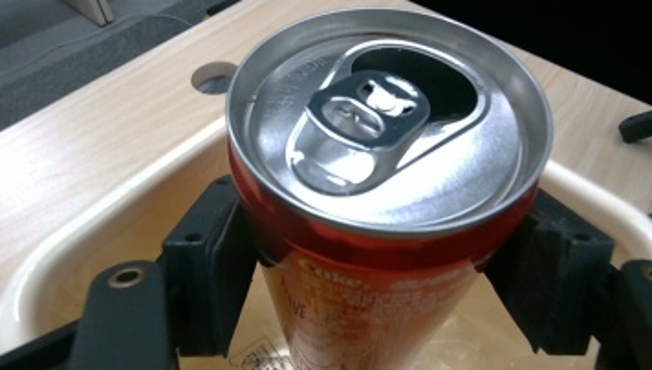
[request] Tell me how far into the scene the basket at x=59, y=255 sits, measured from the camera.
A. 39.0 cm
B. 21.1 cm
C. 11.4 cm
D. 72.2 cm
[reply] C. 11.4 cm
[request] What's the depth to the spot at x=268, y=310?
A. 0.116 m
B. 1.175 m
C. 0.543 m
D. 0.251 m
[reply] D. 0.251 m
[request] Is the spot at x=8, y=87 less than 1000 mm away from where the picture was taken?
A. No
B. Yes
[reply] A. No
